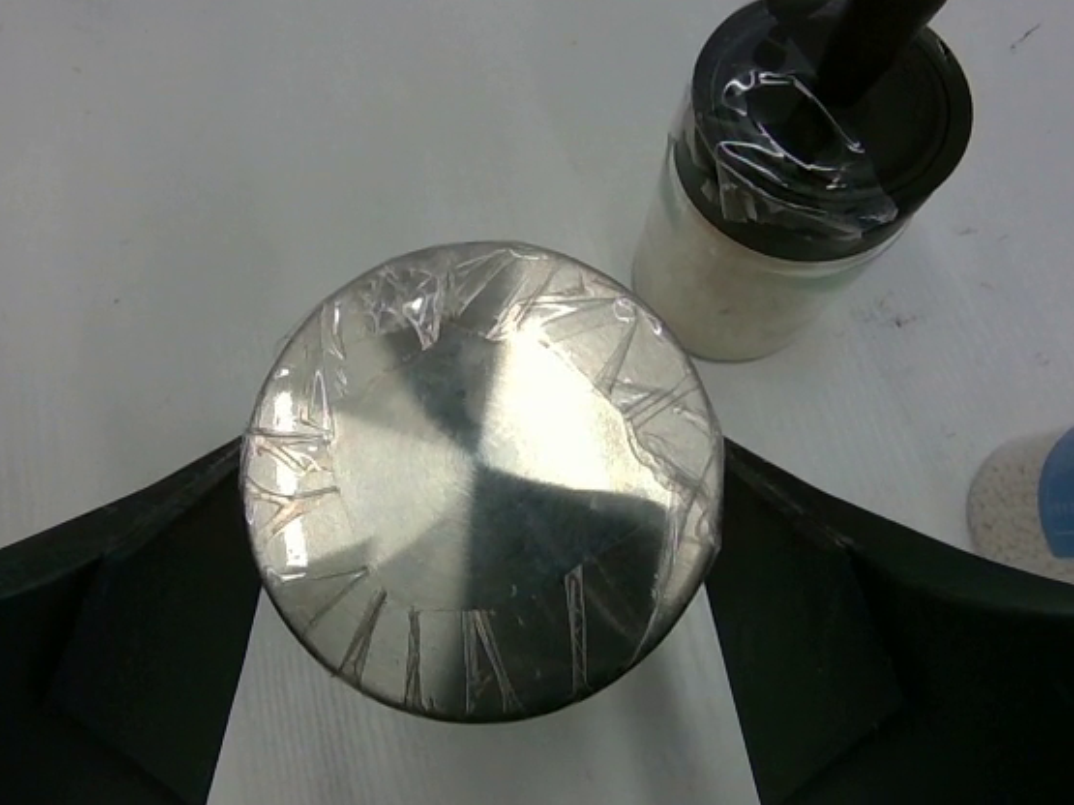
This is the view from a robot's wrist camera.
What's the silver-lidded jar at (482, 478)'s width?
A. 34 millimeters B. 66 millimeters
B. 66 millimeters
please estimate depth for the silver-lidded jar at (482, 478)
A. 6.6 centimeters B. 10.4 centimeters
B. 10.4 centimeters
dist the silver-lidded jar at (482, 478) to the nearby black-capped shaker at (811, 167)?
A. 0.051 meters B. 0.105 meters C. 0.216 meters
B. 0.105 meters
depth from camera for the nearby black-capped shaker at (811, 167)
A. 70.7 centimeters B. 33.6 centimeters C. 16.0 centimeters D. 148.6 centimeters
C. 16.0 centimeters
